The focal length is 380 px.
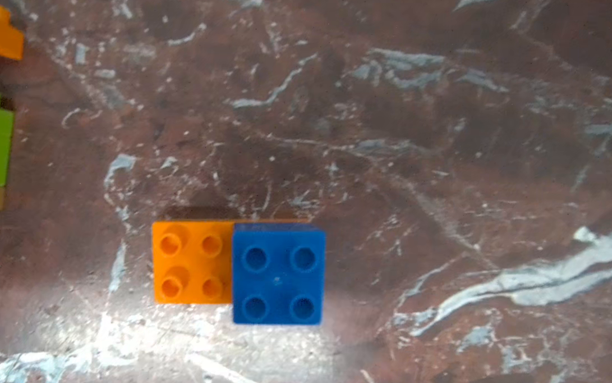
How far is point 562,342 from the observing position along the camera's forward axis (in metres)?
0.186

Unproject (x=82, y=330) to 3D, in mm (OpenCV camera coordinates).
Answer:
(-98, 57, 146)

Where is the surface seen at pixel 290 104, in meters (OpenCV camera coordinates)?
(-0.008, -0.032, 0.157)

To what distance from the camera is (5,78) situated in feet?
0.438

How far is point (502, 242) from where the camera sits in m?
0.178

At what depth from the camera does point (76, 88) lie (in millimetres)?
140

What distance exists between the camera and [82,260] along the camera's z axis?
14.4 centimetres

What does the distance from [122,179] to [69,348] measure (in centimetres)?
7.6

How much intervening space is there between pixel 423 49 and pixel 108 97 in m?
0.125

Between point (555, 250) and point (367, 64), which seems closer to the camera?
point (367, 64)

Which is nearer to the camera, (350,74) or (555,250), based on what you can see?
(350,74)

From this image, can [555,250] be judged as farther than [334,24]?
Yes

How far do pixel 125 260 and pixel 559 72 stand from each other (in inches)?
7.32

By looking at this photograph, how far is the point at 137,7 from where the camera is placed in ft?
0.468

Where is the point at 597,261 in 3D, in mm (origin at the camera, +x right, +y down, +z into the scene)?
(116, 28, 186)

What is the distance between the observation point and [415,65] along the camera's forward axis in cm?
16.5

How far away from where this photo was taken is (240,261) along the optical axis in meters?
0.128

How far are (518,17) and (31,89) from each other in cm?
19.1

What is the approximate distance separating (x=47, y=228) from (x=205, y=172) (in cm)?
7.2

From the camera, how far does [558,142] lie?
7.03 inches

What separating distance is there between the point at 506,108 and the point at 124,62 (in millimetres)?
152
